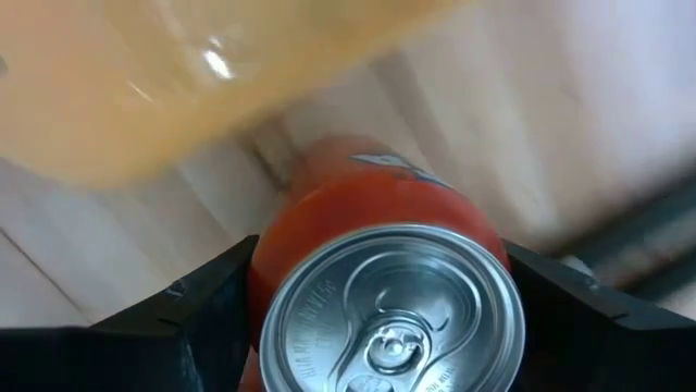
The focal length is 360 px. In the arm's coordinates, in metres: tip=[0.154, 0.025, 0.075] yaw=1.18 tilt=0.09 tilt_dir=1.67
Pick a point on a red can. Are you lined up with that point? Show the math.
Red can: at (375, 233)
Going straight down, the gripper lands at: (381, 256)
Error right in the picture ≈ -0.008 m
Error up in the picture ≈ 0.024 m
Picture right, in the arm's axes = (cos(yaw), sin(yaw)) = (cos(1.18), sin(1.18)) = (0.381, 0.925)
Picture up, in the arm's axes = (-sin(yaw), cos(yaw)) = (-0.925, 0.381)
Move = error right × picture right + error up × picture up = -0.008 × (0.381, 0.925) + 0.024 × (-0.925, 0.381) = (-0.025, 0.002) m
New position = tip + move = (0.154, 0.025) + (-0.025, 0.002) = (0.129, 0.027) m
Distance to move = √((-0.025)² + 0.002²) = 0.025 m
Lined up (within 0.02 m)? 0.025 ≥ 0.02, so no
